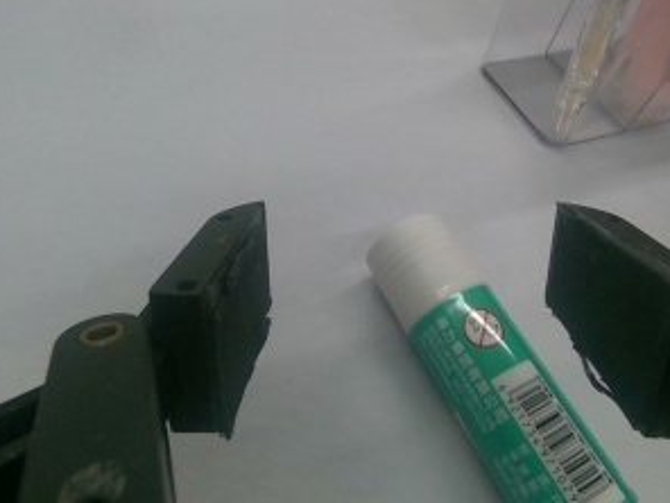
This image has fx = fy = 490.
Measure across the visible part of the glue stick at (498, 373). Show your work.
True size ≈ 2.3 cm
Opposite edges: (450, 407), (530, 352)
Size in pixels = √((530 - 450)² + (407 - 352)²) = 97 px
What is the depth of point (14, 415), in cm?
5.8
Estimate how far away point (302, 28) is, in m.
0.230
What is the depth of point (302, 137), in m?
0.185
